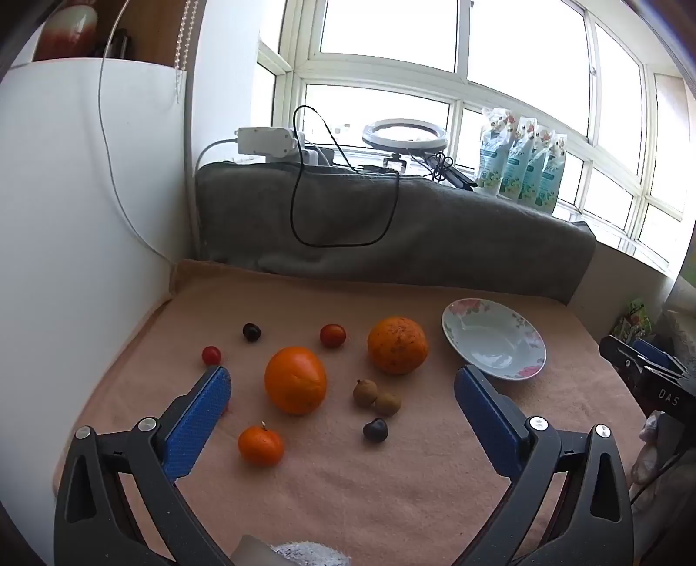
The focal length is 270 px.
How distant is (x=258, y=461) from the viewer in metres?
0.186

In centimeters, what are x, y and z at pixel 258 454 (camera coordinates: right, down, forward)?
(-7.1, 13.8, 18.6)

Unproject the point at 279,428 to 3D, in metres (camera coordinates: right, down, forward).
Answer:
(-0.064, 0.140, 0.239)

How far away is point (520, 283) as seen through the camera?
0.468m

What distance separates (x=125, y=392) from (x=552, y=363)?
0.615 meters

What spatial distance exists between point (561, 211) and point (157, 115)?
1.699 metres

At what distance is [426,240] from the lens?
0.410m

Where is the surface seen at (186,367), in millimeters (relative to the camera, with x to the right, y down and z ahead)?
(-196, 97, 283)

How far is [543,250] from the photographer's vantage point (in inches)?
16.64

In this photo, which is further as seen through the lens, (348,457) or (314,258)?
(314,258)

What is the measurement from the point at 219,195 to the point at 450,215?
385 millimetres

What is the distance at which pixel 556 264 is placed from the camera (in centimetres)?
43.5

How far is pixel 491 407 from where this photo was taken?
0.074 metres

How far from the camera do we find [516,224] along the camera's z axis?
400 mm

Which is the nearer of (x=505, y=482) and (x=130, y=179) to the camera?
(x=505, y=482)

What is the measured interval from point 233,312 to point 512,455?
39.3cm

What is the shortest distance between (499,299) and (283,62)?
1028mm

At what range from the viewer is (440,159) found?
472 mm

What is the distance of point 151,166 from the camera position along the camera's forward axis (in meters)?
0.285

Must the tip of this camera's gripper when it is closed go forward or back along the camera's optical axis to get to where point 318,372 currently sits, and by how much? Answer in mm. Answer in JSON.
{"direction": "forward", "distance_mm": 124}

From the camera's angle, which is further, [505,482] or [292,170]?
[292,170]

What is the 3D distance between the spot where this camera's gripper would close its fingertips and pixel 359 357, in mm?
213

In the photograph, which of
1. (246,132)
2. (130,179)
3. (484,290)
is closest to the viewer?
(130,179)

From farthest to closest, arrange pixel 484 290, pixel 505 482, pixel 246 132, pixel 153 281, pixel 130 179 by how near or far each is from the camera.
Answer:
1. pixel 484 290
2. pixel 246 132
3. pixel 153 281
4. pixel 130 179
5. pixel 505 482

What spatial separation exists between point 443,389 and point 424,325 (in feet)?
0.404

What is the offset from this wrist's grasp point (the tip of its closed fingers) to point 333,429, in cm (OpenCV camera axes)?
(-1.0, 10.7, 11.4)

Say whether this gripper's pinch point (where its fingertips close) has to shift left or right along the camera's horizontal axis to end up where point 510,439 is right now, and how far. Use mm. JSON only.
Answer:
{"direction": "right", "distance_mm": 51}
